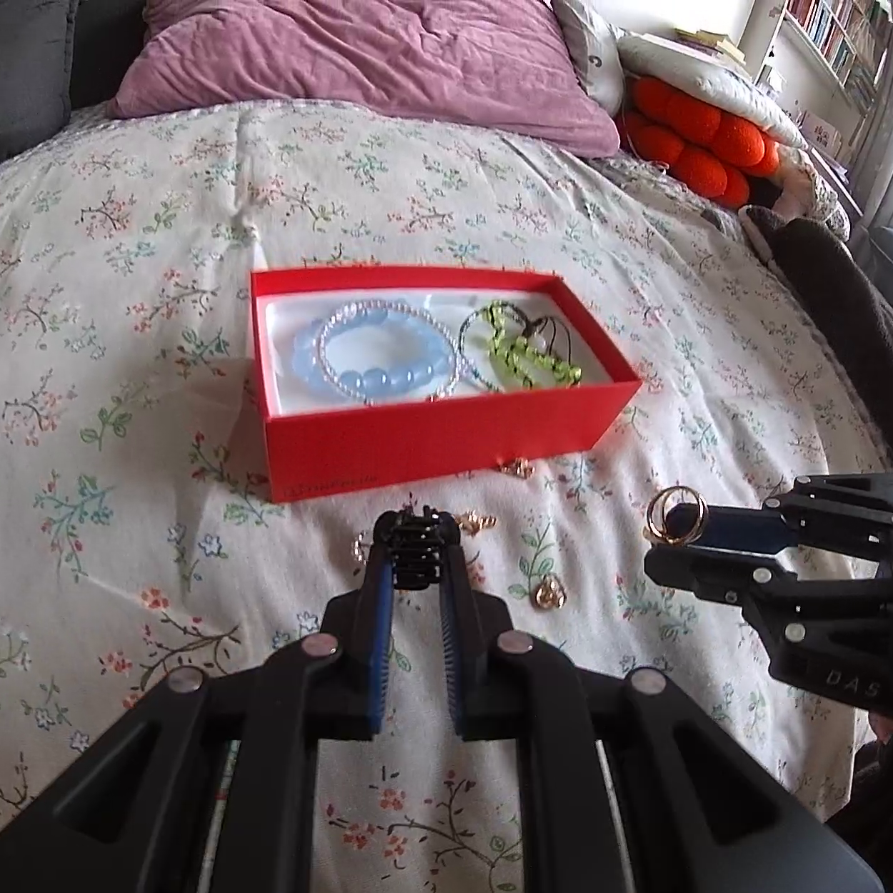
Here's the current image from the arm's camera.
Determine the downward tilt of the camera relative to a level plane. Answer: 53 deg
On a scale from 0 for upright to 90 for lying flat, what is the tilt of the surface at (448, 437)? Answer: 5 deg
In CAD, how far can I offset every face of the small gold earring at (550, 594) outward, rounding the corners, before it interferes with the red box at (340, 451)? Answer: 5.7 cm
